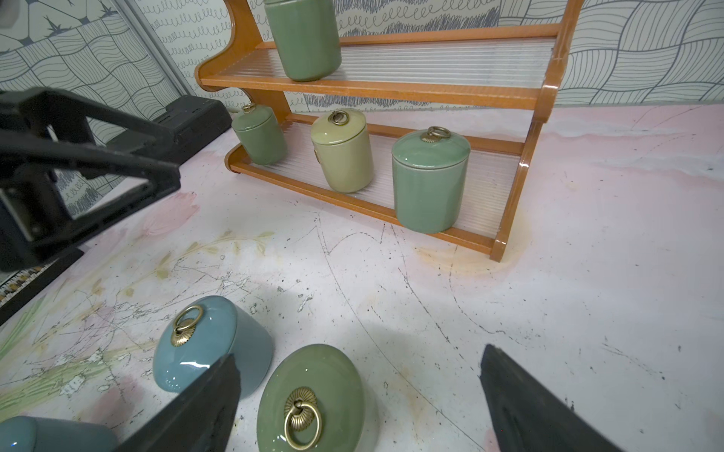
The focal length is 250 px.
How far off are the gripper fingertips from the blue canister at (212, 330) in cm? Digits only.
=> 17.3
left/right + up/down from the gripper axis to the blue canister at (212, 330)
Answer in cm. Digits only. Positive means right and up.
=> (-12.4, -8.4)
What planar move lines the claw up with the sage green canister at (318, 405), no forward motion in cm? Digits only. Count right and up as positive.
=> (-2.6, -8.1)
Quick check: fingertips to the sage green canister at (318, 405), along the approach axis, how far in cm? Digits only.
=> 3.2
